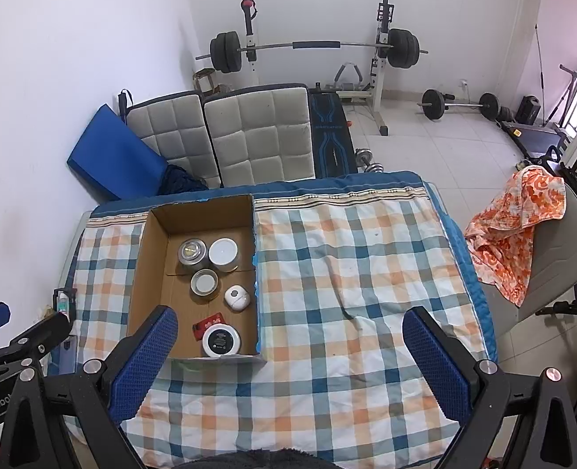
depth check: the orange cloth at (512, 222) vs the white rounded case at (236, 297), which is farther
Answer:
the orange cloth
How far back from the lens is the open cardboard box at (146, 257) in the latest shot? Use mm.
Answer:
538 mm
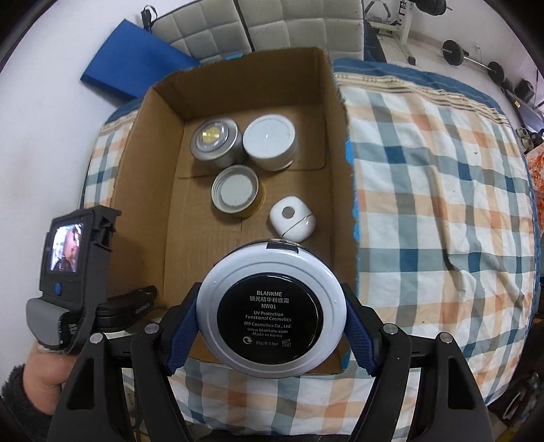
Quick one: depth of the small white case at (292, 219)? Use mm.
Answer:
234 mm
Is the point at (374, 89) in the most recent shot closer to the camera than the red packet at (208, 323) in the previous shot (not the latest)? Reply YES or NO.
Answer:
YES
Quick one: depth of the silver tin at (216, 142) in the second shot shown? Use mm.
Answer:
235 mm
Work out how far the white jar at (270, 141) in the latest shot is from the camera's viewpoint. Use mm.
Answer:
235 mm
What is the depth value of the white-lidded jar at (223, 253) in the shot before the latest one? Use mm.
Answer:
582 mm
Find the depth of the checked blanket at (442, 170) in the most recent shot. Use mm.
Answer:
222 mm
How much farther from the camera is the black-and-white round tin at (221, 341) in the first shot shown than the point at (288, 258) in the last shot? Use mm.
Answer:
392 mm
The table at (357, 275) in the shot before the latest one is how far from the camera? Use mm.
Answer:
580 mm
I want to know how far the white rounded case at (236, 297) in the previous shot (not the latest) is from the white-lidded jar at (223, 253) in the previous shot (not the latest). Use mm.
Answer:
100 mm
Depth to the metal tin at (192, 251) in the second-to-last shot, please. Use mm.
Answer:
572 mm
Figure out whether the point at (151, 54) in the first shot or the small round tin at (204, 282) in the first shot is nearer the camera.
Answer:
the small round tin at (204, 282) in the first shot
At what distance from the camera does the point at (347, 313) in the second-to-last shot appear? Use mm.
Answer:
534 mm
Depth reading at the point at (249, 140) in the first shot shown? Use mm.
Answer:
1013 mm
